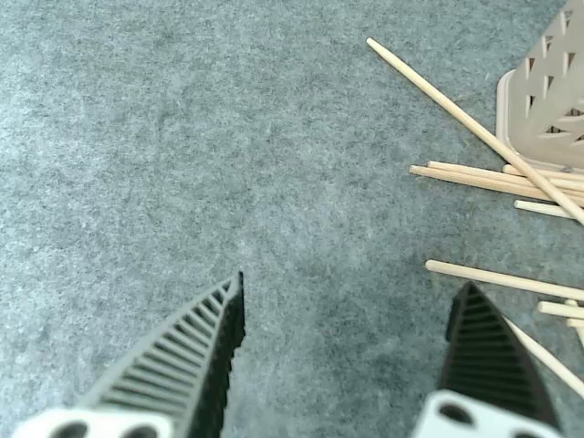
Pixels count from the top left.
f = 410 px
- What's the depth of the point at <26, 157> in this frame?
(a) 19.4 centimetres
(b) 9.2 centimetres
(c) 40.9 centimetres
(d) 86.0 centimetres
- a
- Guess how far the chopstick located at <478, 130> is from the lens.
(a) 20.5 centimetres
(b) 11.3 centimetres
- a
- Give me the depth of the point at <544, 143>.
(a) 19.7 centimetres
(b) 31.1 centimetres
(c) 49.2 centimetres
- a
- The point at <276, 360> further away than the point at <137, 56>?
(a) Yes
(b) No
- b
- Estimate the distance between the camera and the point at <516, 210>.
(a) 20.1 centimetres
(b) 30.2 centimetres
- a
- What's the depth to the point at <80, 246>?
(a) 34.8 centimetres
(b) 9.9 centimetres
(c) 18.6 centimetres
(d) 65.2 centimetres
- c
